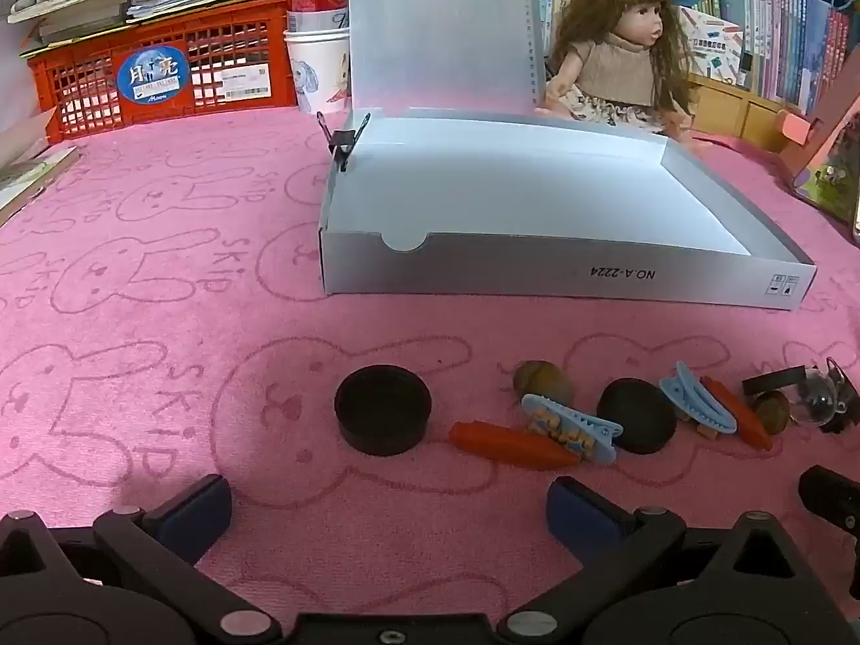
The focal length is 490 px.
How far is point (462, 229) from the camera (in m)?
0.278
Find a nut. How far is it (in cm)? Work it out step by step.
Position in the image: (540, 381)
Edges: (511, 379), (572, 384)
Span in the image = √((572 - 511)² + (384 - 379)²) = 61 px
True span ≈ 2.4 cm
Depth = focal length × true span / span in the image = 490 × 2.4 / 61 = 19.3 cm
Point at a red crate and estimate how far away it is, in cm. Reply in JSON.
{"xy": [160, 77], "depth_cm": 49.2}
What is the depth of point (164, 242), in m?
0.277
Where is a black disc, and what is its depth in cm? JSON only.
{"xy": [637, 415], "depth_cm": 17.5}
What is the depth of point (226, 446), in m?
0.171
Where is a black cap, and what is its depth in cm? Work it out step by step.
Position in the image: (383, 418)
Edges: (334, 411), (431, 411)
Span in the image = 431 - 334 = 97 px
True span ≈ 3.4 cm
Depth = focal length × true span / span in the image = 490 × 3.4 / 97 = 17.2 cm
